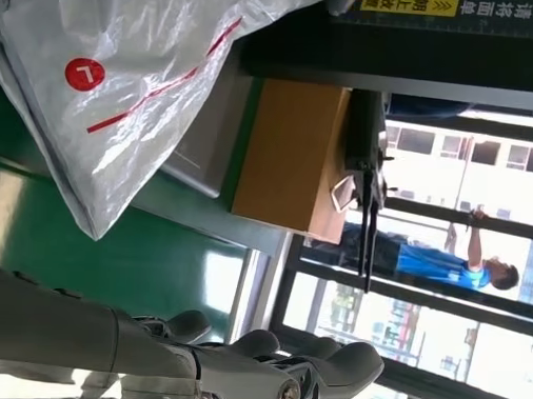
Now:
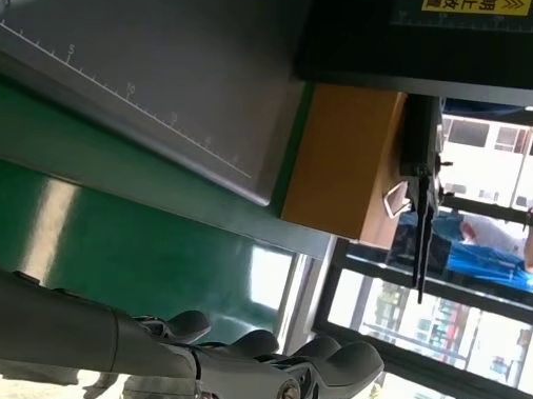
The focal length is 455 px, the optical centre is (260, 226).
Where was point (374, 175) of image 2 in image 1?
[321, 168]
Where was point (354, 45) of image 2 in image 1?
[299, 42]
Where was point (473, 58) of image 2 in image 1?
[408, 55]
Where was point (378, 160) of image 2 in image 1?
[325, 153]
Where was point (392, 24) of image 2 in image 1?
[334, 23]
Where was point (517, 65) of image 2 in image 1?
[447, 62]
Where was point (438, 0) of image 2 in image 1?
[376, 1]
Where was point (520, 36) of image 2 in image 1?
[449, 35]
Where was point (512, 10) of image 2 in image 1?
[441, 11]
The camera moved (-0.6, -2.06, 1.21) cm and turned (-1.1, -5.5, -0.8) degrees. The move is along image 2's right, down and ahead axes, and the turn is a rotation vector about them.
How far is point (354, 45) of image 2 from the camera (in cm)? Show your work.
In image 1: (299, 42)
Lens distortion: small
Without the rotation = (299, 42) rotated by (1.1, 5.5, 0.8) degrees = (347, 30)
Shift in y = 30 − 45 = -15 px
Pixels from centre = 30 − 226 = -196 px
Depth = (focal length × move down − pixels from centre × move ahead) ÷ shift = (455 × (-2.06) − (-196) × 1.21) ÷ (-15) = (-937.3 − (-237.16)) ÷ (-15) = -700.14 ÷ (-15) = 46.7 cm
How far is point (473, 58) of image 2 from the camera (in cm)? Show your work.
In image 1: (408, 55)
Lens distortion: small
Without the rotation = (408, 55) rotated by (1.1, 5.5, 0.8) degrees = (462, 41)
Shift in y = 41 − 58 = -17 px
Pixels from centre = 41 − 226 = -185 px
Depth = (focal length × move down − pixels from centre × move ahead) ÷ shift = (455 × (-2.06) − (-185) × 1.21) ÷ (-17) = (-937.3 − (-223.85)) ÷ (-17) = -713.45 ÷ (-17) = 42.0 cm
